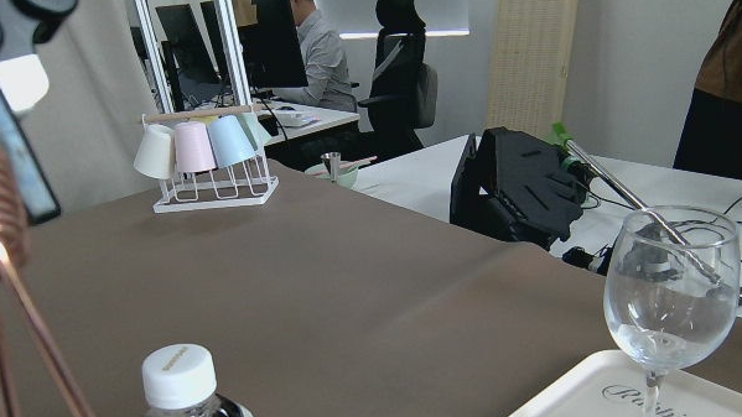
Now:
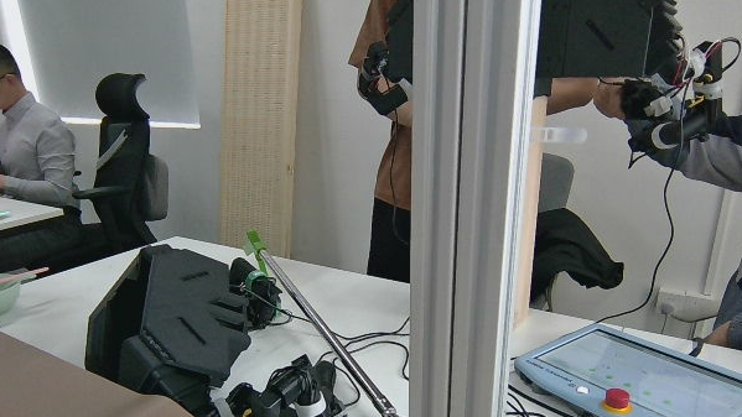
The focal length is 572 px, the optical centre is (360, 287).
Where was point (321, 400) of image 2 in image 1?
[667, 261]
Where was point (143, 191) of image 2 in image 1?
[415, 99]
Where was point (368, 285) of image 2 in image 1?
[677, 177]
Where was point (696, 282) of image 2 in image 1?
out of view
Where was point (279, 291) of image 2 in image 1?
[594, 175]
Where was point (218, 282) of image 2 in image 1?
[550, 160]
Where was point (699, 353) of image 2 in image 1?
out of view
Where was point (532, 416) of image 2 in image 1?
out of view
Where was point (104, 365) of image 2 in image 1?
[462, 223]
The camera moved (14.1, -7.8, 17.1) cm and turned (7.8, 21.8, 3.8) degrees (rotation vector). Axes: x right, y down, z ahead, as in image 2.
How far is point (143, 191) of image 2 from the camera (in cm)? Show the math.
Same point in image 1: (415, 99)
Lens distortion: small
Corrected for the turn = (415, 99) rotated by (-7.8, -21.8, -3.8) degrees = (184, 181)
Parallax in x = 184 − 143 = 41 px
Pixels from centre = 184 − 360 = -176 px
Depth = (focal length × move right − pixels from centre × move ahead) ÷ parallax = (572 × 14.1 − (-176) × 17.1) ÷ 41 = (8065.2 − (-3009.6)) ÷ 41 = 11074.8 ÷ 41 = 270.1 cm
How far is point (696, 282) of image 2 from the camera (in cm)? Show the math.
Same point in image 1: out of view, so can't triangulate
Depth ≈ 205.3 cm
